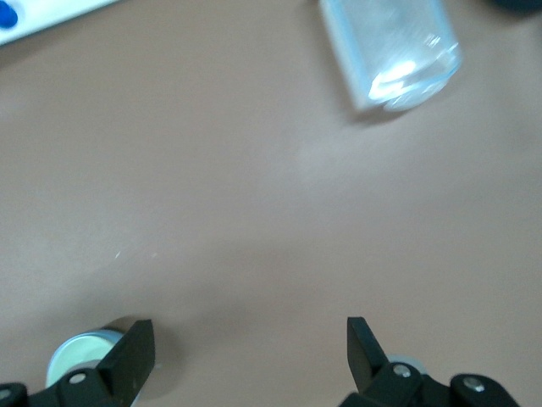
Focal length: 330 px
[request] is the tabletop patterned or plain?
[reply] plain, with a slight sheen
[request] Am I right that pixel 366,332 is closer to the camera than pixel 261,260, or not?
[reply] Yep.
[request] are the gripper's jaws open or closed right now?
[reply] they're open
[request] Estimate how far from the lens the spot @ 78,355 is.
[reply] About 0.472 metres.
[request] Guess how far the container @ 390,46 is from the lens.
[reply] About 0.437 metres.
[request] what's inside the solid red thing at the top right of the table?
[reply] the thing near the top right isn't solid red, it's clear with a bluish tint.
